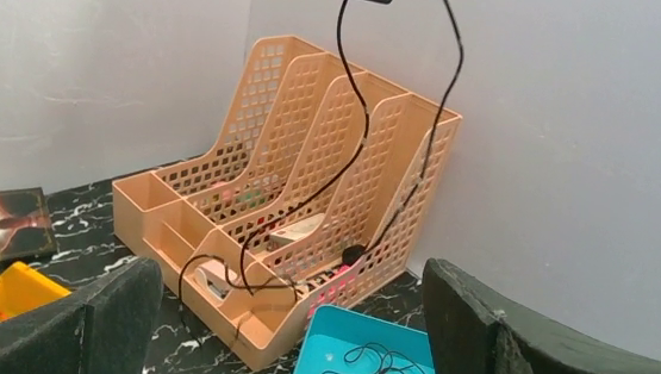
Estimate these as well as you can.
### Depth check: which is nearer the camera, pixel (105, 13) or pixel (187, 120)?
pixel (105, 13)

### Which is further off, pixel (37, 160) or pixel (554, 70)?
pixel (37, 160)

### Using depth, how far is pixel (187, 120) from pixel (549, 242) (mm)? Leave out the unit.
668

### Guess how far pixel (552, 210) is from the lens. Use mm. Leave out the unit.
682

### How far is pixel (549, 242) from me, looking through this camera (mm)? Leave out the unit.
693

